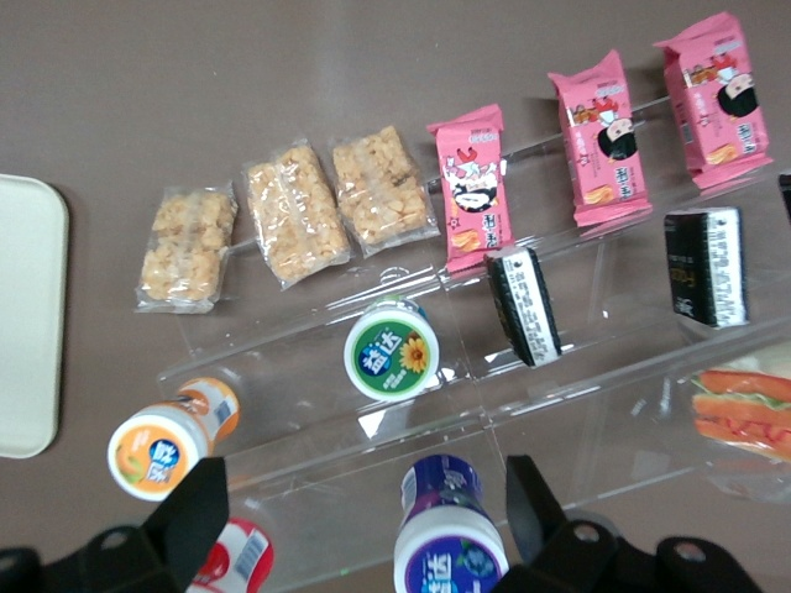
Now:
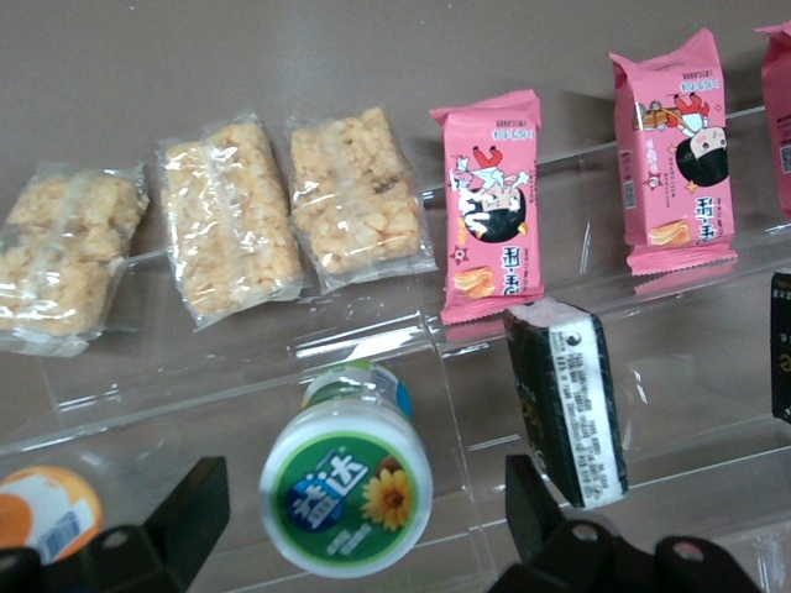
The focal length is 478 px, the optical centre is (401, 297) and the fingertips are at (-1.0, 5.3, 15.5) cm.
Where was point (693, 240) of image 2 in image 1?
[616, 198]
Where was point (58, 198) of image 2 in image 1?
[182, 210]
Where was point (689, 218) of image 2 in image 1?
[611, 183]
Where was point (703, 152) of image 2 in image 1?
[617, 136]
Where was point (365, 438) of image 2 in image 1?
[399, 322]
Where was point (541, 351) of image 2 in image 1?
[499, 272]
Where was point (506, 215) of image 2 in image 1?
[483, 193]
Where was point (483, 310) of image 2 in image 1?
[474, 260]
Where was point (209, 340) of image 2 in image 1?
[289, 299]
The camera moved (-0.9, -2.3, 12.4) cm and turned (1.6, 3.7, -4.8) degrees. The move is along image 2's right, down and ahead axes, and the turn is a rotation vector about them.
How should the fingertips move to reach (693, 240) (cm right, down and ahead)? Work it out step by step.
In image 1: (616, 198)
Lens distortion: small
Without the rotation = (616, 198) rotated by (-1.6, -3.7, 4.8) degrees = (586, 231)
Parallax in x = 586 - 693 = -107 px
Pixels from centre = 586 - 401 = 185 px
Depth = (focal length * move right - pixels from centre * move ahead) / parallax = (478 * (-0.9) - 185 * 12.4) / (-107) = (-430.2 - 2294) / (-107) = -2724.2 / (-107) = 25.5 cm
Right of the camera: about 15.8 cm
Down from the camera: about -3.1 cm
Offset = (right, down, depth) - fingertips = (15.8, -3.1, 25.5) - (-1.0, 5.3, 15.5) = (16.8, -8.4, 10.0) cm
If I closed now, would that point be between the fingertips? no
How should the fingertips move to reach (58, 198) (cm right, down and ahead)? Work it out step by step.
In image 1: (182, 210)
Lens distortion: small
Without the rotation = (182, 210) rotated by (-1.6, -3.7, 4.8) degrees = (153, 201)
Parallax in x = 153 - 58 = 95 px
Pixels from centre = 153 - 401 = -248 px
Depth = (focal length * move right - pixels from centre * move ahead) / parallax = (478 * (-0.9) - (-248) * 12.4) / 95 = (-430.2 - (-3075.2)) / 95 = 2645 / 95 = 27.8 cm
Right of the camera: about -20.2 cm
Down from the camera: about -5.9 cm
Offset = (right, down, depth) - fingertips = (-20.2, -5.9, 27.8) - (-1.0, 5.3, 15.5) = (-19.2, -11.2, 12.3) cm
If I closed now, would that point be between the fingertips? no
